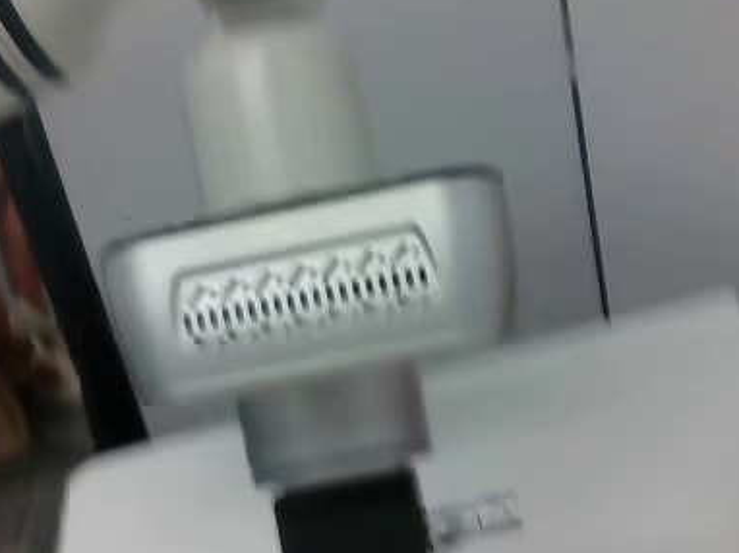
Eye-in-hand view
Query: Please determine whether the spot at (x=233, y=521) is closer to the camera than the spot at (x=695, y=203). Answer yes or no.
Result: Yes
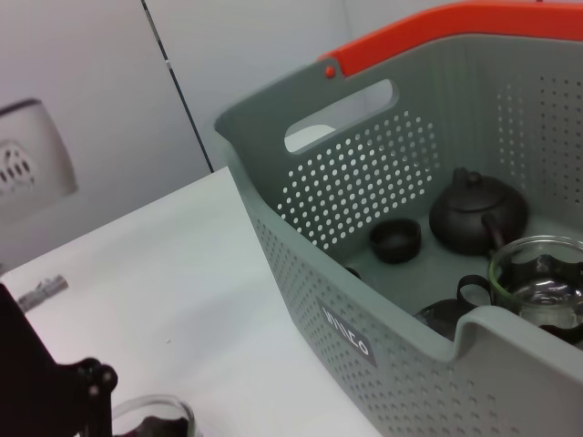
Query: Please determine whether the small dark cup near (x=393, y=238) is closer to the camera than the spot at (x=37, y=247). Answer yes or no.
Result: Yes
